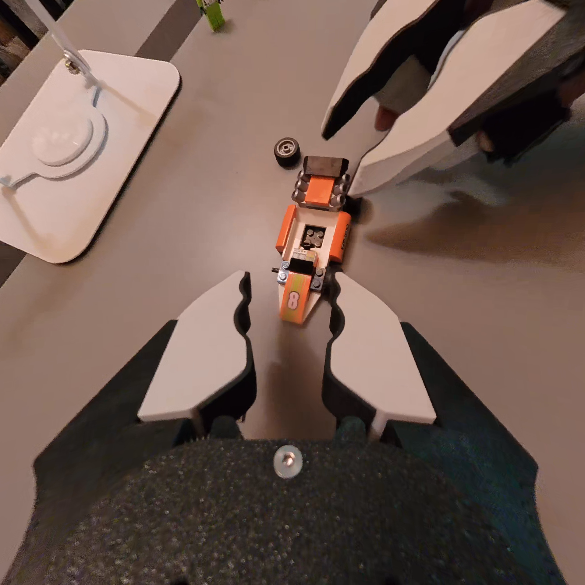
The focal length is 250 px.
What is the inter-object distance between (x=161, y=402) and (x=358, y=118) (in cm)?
23.9

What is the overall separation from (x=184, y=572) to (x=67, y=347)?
232 millimetres

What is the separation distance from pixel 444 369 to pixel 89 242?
27.2 centimetres

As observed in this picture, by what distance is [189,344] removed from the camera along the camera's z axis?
0.264 ft

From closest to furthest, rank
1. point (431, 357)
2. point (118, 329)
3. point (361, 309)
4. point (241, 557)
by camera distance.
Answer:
point (241, 557), point (431, 357), point (361, 309), point (118, 329)

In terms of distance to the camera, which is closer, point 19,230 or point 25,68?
point 19,230

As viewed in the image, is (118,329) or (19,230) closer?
(118,329)

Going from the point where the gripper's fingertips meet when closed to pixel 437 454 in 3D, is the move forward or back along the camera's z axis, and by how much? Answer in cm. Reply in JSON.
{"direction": "back", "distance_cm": 8.9}

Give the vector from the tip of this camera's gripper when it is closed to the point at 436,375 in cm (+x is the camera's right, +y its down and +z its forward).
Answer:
(4.4, 3.4, -7.1)

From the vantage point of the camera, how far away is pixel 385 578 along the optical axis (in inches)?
1.43

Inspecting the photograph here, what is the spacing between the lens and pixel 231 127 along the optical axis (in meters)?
0.223

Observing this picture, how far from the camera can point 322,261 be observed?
0.169m

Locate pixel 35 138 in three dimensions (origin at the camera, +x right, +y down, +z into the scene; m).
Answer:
(-0.253, -0.152, 0.242)

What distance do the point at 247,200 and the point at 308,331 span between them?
0.119 metres

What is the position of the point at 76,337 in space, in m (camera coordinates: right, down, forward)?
(-0.175, 0.037, 0.199)

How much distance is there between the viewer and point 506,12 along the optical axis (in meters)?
0.091

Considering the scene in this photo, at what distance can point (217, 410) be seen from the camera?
0.215ft

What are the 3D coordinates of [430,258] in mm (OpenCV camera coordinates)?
(95, -23, 169)

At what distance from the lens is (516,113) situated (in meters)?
0.108

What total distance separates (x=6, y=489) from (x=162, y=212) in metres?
0.237

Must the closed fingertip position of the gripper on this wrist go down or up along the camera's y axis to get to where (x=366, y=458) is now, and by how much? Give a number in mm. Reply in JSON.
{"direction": "down", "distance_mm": 43}

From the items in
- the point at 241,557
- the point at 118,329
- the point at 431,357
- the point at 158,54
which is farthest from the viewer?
the point at 158,54

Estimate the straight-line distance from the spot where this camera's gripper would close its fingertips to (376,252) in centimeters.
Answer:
7.2

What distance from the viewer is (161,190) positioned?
0.721 feet

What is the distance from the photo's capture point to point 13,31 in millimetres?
1135

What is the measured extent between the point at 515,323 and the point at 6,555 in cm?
37.1
